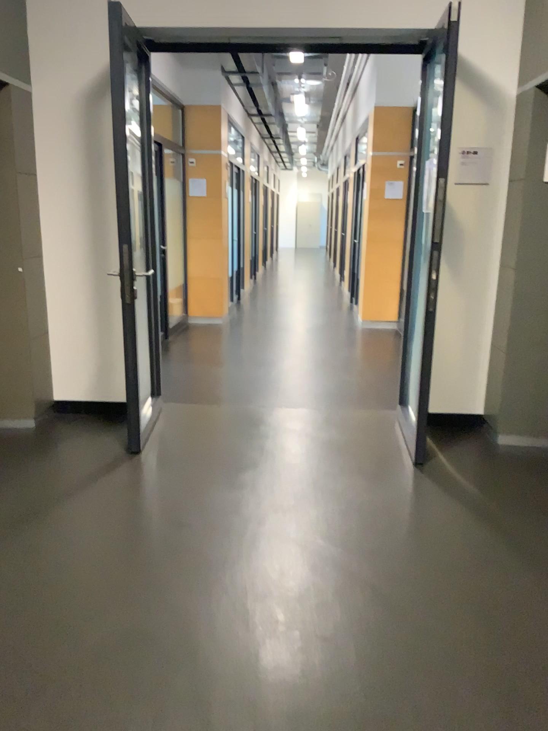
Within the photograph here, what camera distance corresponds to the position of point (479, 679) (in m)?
1.91

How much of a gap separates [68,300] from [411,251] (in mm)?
2313

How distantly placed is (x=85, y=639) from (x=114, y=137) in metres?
2.94

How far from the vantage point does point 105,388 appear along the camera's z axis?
13.9 feet

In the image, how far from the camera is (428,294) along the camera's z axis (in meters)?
3.87

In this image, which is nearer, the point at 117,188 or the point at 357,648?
the point at 357,648

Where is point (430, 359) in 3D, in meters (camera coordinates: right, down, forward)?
(0.96, -0.02, 3.76)

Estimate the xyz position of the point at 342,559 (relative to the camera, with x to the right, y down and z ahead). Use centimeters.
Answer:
(28, 82, 255)

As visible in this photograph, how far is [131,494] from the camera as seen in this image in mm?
3096

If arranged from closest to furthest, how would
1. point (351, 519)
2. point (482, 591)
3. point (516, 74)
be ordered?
point (482, 591) < point (351, 519) < point (516, 74)

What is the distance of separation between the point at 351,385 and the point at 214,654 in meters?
3.17

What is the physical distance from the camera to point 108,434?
12.8 ft

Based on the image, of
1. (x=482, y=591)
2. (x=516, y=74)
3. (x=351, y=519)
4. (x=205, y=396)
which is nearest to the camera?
(x=482, y=591)

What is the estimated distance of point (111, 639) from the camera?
2.05 metres

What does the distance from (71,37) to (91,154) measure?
0.68m

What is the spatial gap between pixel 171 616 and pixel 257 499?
3.15 feet

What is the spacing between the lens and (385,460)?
11.8 ft

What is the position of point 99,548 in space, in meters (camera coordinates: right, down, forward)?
(-0.74, 0.78, 2.59)

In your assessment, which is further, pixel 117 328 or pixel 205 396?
pixel 205 396

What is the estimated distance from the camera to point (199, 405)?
4457 mm

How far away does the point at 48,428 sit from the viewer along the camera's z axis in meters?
4.00

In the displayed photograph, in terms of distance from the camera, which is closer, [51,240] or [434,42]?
[434,42]

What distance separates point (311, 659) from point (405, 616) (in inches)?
16.4
